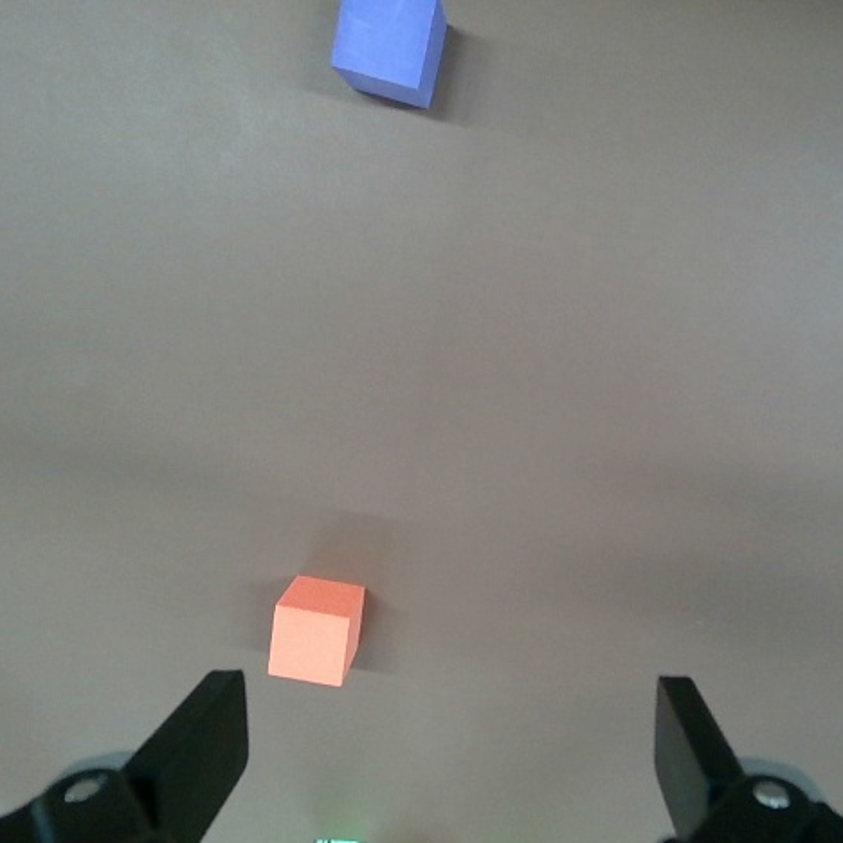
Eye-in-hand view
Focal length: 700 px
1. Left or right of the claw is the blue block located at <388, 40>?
left
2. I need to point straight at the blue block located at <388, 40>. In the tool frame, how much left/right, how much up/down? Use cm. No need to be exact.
left by 6 centimeters; up by 28 centimeters
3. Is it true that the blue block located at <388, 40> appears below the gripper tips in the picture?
no
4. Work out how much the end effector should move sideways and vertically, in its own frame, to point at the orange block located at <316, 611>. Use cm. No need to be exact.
left by 14 centimeters; down by 13 centimeters
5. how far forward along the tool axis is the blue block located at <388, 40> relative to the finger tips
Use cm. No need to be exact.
~32 centimeters
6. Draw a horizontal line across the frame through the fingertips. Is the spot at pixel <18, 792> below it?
yes
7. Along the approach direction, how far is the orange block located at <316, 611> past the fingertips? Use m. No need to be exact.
~0.38 meters
